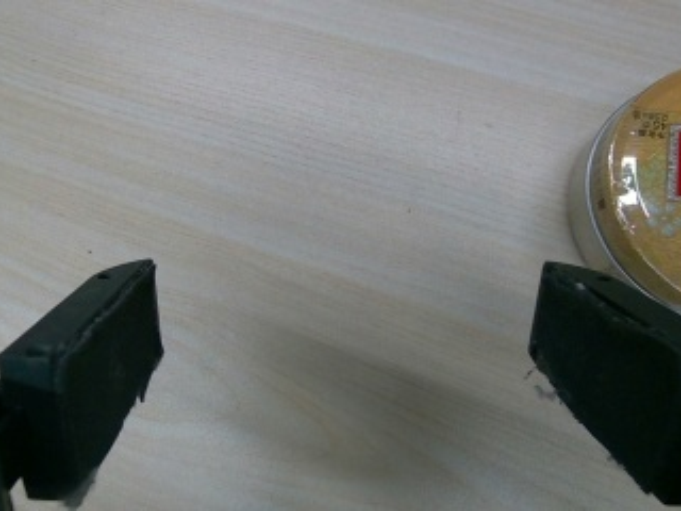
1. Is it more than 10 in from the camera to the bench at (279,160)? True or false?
false
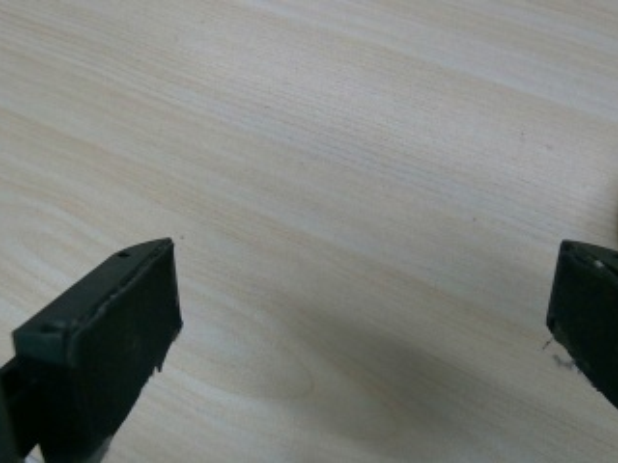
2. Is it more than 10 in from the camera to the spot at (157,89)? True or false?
false
